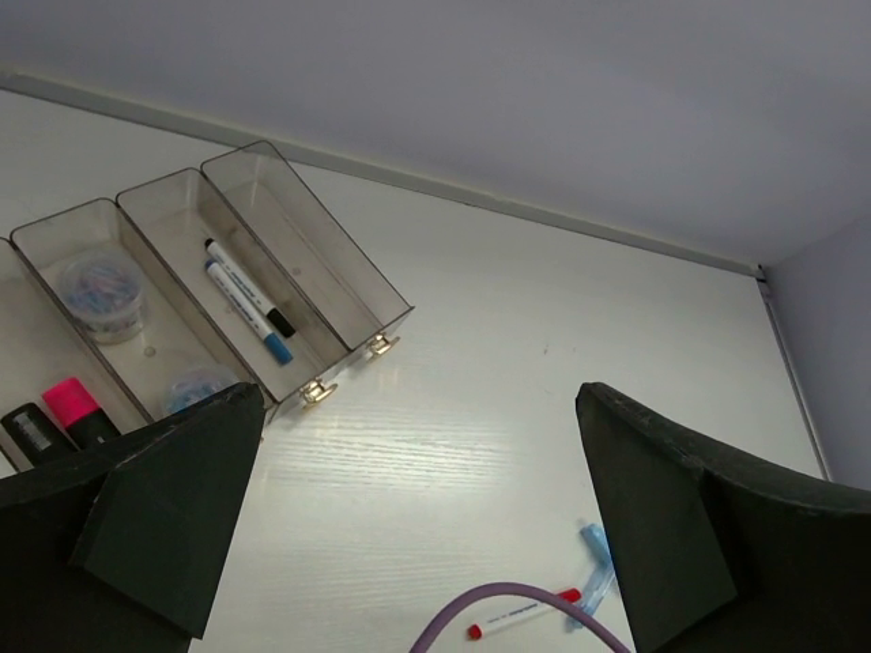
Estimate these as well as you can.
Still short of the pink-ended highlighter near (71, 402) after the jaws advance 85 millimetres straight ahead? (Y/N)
Y.

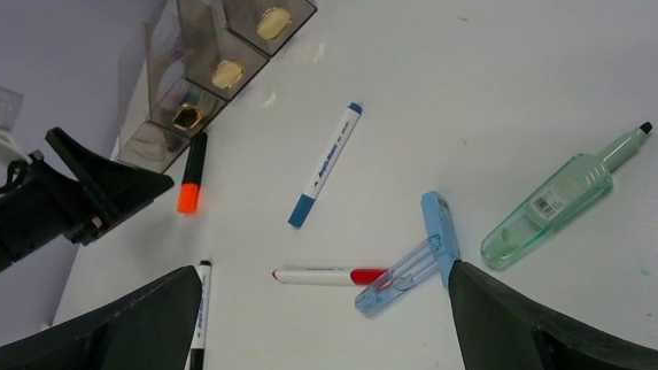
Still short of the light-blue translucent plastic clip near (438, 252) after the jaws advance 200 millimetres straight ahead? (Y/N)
N.

